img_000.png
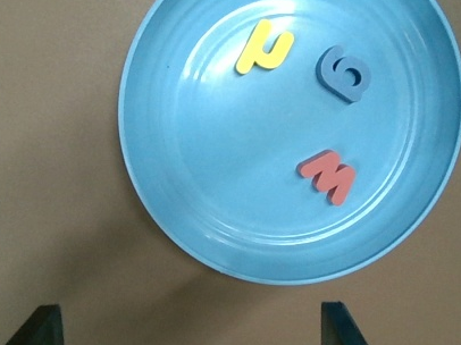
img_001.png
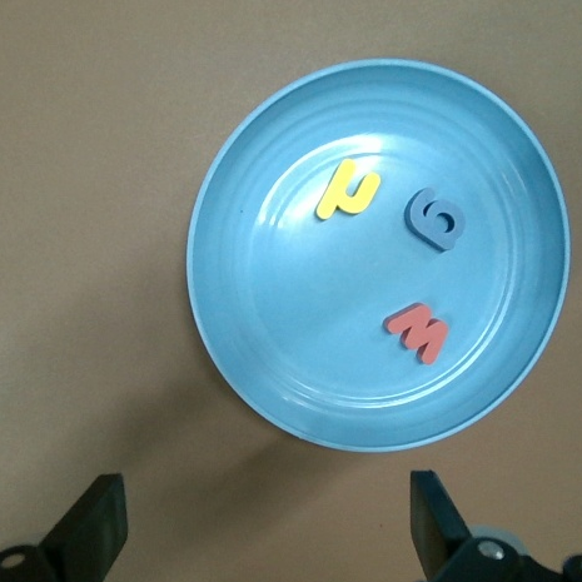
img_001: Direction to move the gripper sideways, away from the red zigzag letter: left.
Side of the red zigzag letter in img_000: right.
